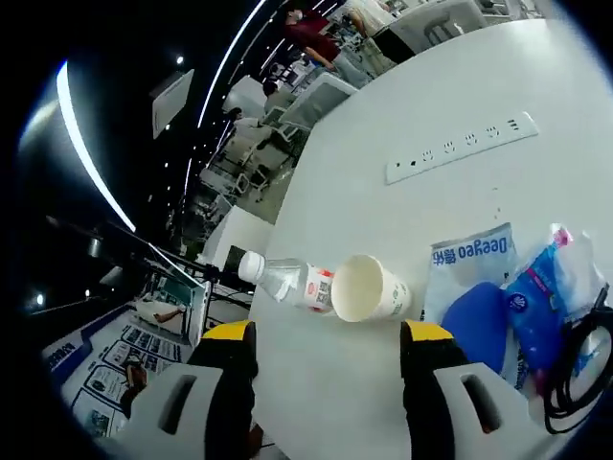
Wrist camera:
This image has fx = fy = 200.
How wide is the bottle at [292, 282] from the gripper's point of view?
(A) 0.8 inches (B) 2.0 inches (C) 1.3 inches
(B)
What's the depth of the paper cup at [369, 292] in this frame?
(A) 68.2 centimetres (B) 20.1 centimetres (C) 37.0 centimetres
(B)
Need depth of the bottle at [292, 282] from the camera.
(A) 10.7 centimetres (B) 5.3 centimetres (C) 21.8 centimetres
(C)
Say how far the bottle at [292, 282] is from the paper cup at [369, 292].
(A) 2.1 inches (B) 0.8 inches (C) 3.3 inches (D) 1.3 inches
(C)
